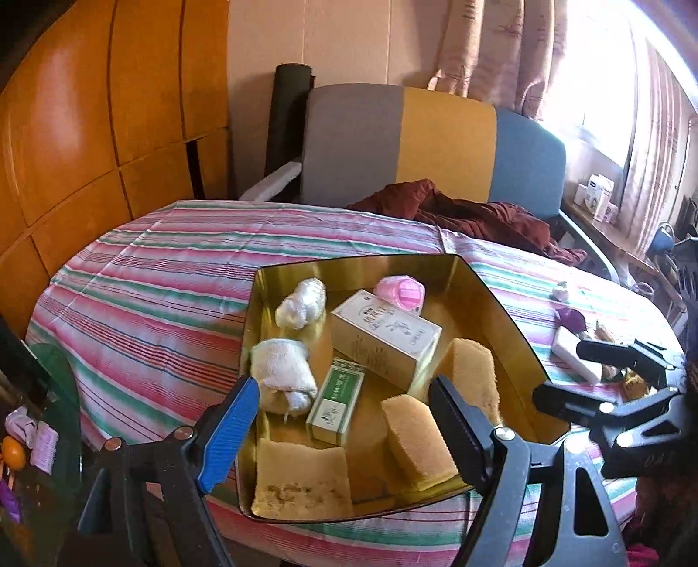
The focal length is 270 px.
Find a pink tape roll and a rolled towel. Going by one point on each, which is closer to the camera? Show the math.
Pink tape roll: at (402, 294), depth ≈ 27.2 cm
Rolled towel: at (284, 371), depth ≈ 21.6 cm
Depths: 21.6 < 27.2
Closer to the camera: rolled towel
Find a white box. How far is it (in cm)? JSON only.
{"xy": [384, 336], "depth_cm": 23.6}
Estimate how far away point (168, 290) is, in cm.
36.1
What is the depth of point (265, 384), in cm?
20.5
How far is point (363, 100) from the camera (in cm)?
81.7
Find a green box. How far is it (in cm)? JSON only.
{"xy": [336, 401], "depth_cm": 20.6}
